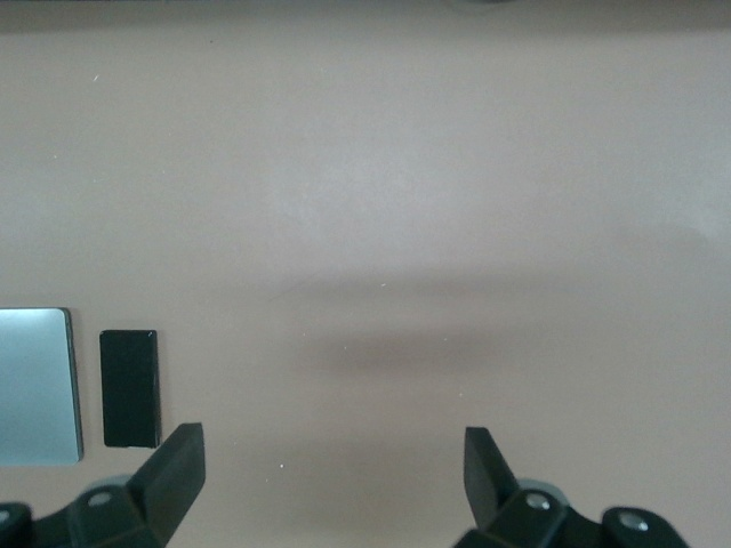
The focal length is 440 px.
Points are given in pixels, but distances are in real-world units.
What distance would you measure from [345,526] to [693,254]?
1.869ft

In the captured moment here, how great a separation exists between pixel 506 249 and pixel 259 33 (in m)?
0.399

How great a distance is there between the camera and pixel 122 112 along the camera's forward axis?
54.3 centimetres

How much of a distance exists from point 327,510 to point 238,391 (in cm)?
20.1

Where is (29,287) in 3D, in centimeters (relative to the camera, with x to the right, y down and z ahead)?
(-44.0, 1.5, 56.8)

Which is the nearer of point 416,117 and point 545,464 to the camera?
point 416,117

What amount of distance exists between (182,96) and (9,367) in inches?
16.34

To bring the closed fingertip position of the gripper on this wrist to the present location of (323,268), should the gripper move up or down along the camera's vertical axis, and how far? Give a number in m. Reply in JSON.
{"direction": "up", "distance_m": 0.068}

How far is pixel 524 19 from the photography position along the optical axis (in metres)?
0.521

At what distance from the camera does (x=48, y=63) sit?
1.768 ft

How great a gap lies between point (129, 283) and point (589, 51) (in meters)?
0.637

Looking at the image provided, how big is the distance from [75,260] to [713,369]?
827 millimetres

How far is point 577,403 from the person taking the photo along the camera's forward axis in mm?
566

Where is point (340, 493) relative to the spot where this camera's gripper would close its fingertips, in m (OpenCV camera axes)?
(-0.026, 0.231, 0.422)

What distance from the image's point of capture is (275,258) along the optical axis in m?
0.557

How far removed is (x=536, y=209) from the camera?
544mm

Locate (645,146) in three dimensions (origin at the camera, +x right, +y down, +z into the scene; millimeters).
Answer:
(337, -157, 533)

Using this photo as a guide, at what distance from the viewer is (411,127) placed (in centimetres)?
53.7

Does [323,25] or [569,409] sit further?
[569,409]

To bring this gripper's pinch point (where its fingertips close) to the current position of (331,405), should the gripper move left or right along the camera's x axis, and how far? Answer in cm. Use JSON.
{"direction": "left", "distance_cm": 3.7}

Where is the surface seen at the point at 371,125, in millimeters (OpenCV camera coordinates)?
(4, -184, 538)

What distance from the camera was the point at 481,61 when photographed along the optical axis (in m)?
0.527

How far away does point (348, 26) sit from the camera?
526mm

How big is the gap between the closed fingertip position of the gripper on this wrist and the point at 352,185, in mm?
419
